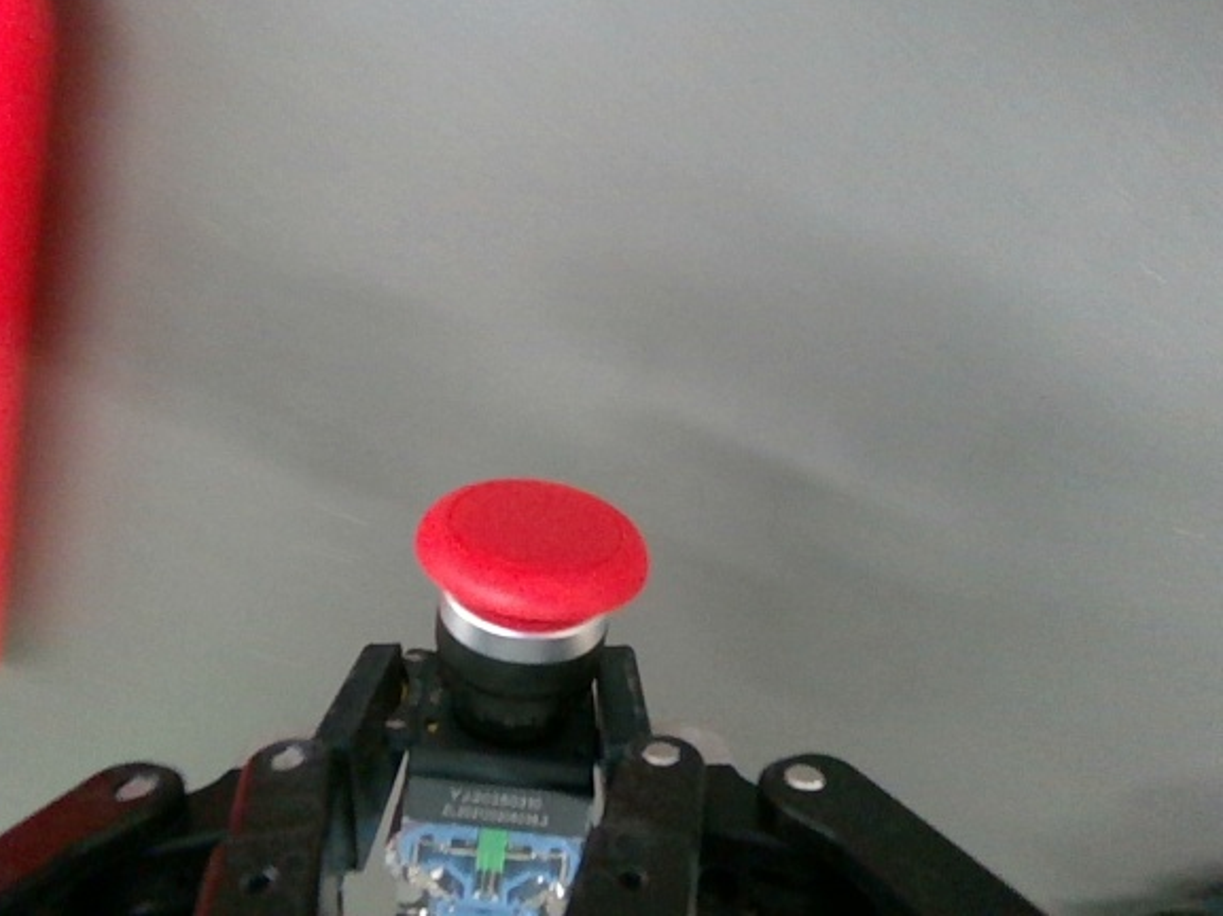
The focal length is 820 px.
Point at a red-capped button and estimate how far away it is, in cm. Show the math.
Pixel: (533, 554)
Opposite edges: (418, 555), (645, 555)
Apparent size = 645 - 418 = 227 px
Physical size ≈ 4.0 cm
Depth = focal length × physical size / apparent size = 820 × 4.0 / 227 = 14.4 cm
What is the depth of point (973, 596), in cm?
28.4
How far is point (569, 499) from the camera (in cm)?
15.5
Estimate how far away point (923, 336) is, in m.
0.25
